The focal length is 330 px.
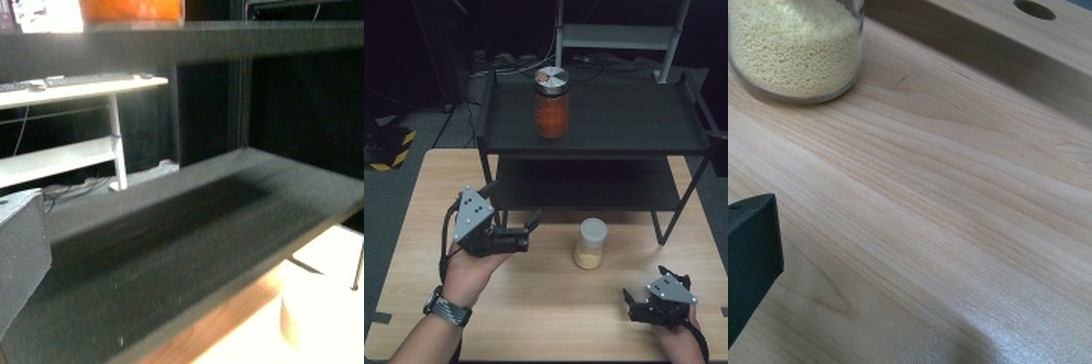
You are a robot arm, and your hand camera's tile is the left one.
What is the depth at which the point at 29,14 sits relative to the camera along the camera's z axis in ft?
5.390

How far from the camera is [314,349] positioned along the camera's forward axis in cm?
34.8

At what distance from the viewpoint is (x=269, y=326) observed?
37.8 cm

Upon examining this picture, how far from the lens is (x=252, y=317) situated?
390 millimetres

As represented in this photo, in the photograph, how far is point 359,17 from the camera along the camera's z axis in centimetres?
111.2

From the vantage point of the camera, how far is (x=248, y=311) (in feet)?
1.305

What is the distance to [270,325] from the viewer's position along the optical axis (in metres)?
0.380
